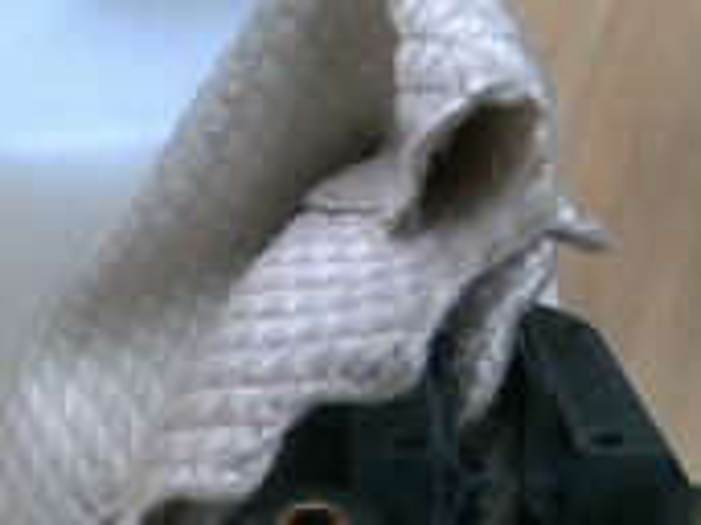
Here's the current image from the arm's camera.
**Question:** The spot at pixel 305,379 or the spot at pixel 575,59: which one is farther away from the camera?
**Answer:** The spot at pixel 575,59.

**Question:** How much distance separates the camera from the spot at pixel 293,219?
**Answer:** ~9.4 centimeters.

**Question:** Please tell me the depth of the spot at pixel 112,100 as seen from the camera.
**Answer:** ~9.3 centimeters.

**Question:** 10 centimeters — is the spot at pixel 334,22 closer than that to the camera?
**Answer:** Yes.

**Question:** Give the depth of the spot at pixel 498,522 relative to the camera.
**Answer:** ~8.9 centimeters.

**Question:** Looking at this photo, what's the depth of the spot at pixel 338,293?
**Answer:** ~8.6 centimeters.

